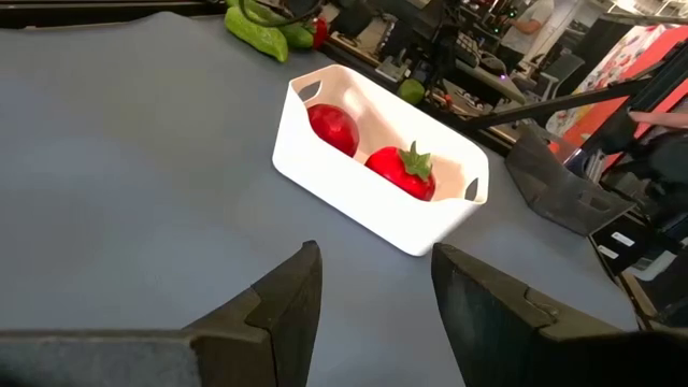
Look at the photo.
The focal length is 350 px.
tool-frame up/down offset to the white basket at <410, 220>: 6.3 cm down.
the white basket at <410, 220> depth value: 29.3 cm.
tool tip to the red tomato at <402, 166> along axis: 22.1 cm.
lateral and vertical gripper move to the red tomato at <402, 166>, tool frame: 4.1 cm right and 2.9 cm down.
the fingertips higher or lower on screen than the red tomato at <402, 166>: Lower.
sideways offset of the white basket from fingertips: 4.2 cm right.
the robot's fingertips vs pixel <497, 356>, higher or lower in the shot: Higher.
